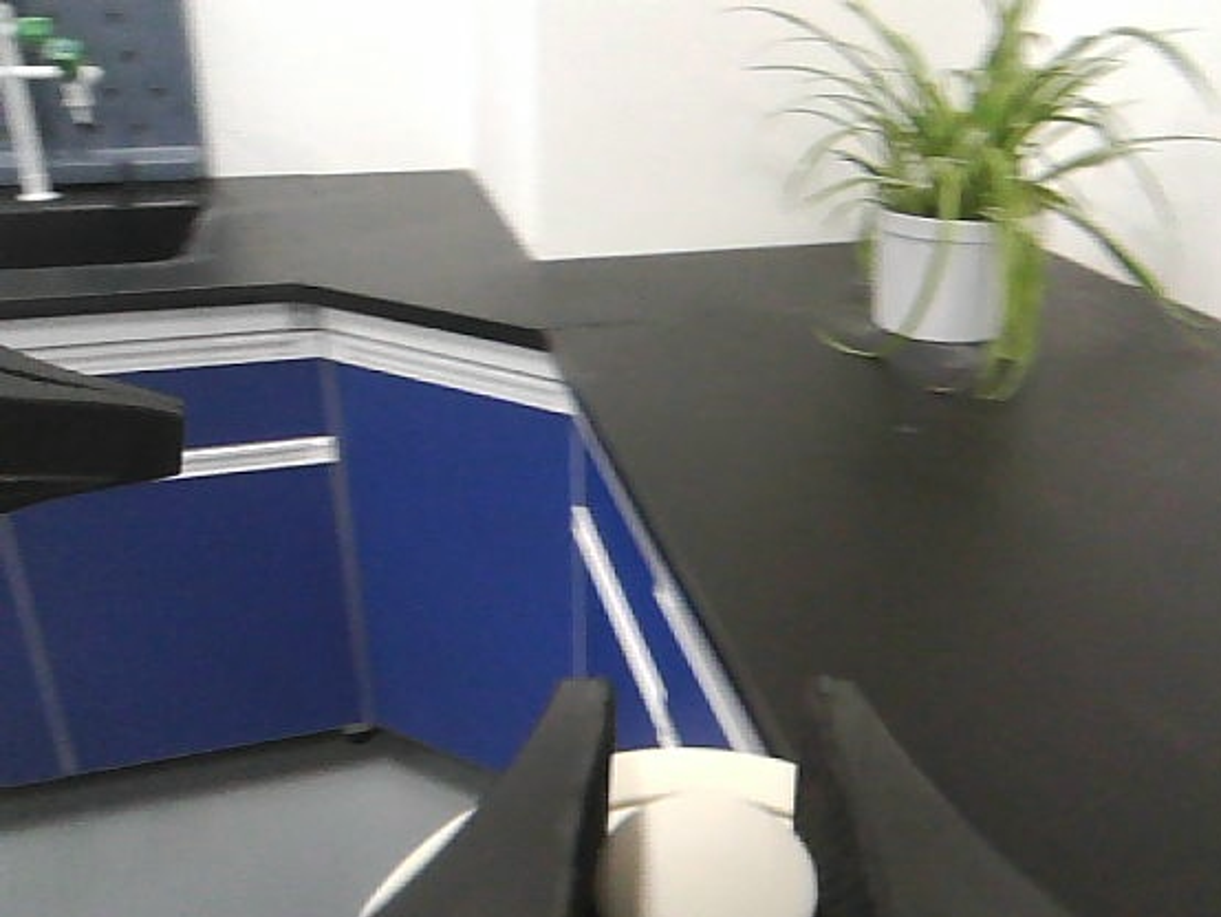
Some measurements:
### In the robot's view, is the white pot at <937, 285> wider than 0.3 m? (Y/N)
N.

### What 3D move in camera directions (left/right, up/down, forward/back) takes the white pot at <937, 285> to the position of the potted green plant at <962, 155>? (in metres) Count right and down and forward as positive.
[0.010, -0.112, -0.058]

